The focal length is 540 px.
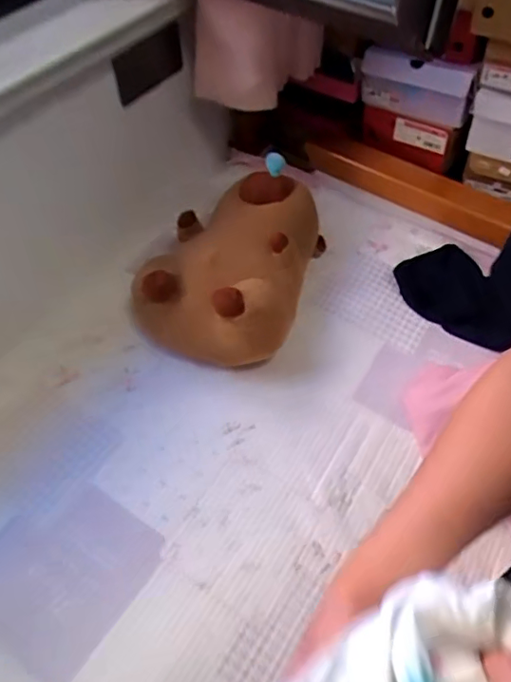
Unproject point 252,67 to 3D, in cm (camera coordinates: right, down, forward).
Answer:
(-0.7, -53.4, 106.6)

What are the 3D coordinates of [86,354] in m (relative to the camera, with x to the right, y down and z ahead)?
(-0.324, 0.026, 1.047)

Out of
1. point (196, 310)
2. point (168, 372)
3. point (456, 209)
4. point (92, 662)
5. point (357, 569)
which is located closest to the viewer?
point (357, 569)

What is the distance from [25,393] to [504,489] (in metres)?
0.901

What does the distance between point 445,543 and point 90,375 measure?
29.17 inches

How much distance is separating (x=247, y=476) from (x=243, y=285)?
32.6 cm

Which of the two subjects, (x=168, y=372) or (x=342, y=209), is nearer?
(x=168, y=372)

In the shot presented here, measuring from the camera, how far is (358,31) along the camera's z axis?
1.197 metres

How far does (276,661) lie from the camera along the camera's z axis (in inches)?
30.51

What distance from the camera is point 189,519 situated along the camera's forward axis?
34.73 inches

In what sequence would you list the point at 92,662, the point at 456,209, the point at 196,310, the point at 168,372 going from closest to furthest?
the point at 92,662 → the point at 196,310 → the point at 168,372 → the point at 456,209

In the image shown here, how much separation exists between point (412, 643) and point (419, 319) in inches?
31.32

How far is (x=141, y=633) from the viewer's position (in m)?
0.785

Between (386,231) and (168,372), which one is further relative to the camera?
(386,231)

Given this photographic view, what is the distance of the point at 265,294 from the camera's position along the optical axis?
938mm

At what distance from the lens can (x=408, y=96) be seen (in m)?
1.163

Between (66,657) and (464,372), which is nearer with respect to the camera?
(66,657)

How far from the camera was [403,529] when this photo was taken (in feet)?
1.497

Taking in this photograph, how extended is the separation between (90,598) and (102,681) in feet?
0.376

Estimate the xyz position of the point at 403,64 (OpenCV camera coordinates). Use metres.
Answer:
(0.305, -0.571, 1.124)

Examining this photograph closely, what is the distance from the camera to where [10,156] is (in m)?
0.924

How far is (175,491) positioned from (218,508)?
0.078 m

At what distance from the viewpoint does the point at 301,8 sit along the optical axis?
96.0cm
